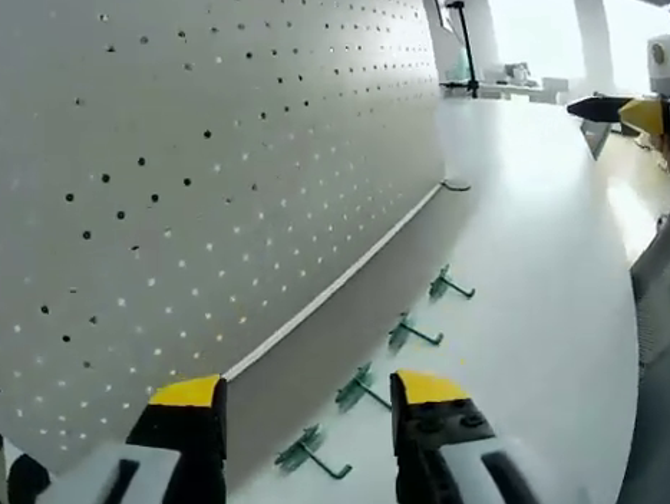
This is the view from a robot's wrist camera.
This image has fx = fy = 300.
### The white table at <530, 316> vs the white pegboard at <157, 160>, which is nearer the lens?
The white pegboard.

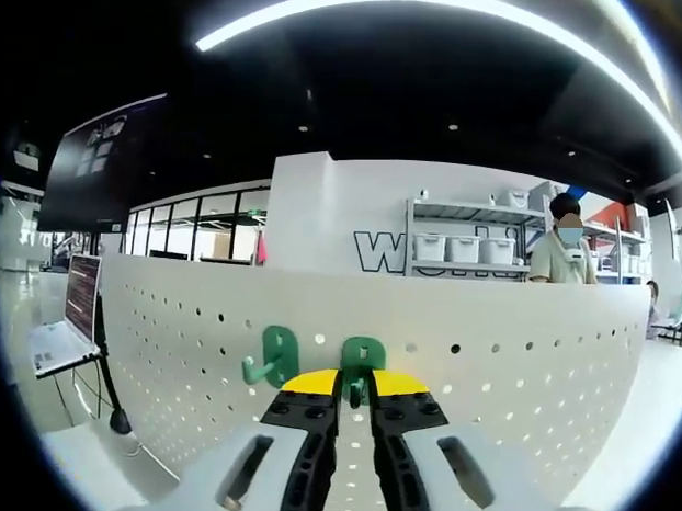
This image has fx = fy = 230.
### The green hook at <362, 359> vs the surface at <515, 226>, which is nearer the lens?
The green hook at <362, 359>.

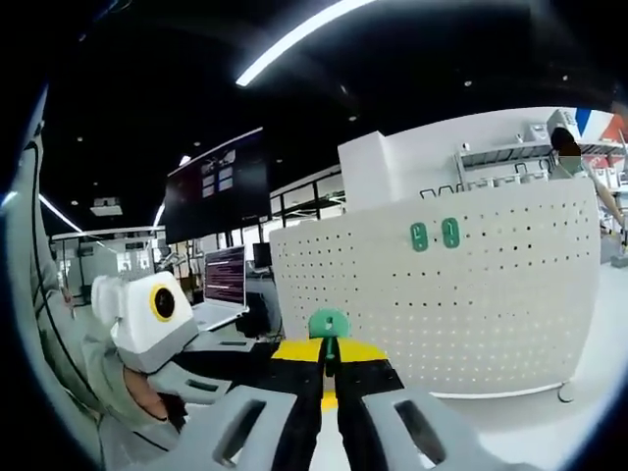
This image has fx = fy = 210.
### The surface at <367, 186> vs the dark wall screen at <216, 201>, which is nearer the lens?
The dark wall screen at <216, 201>.

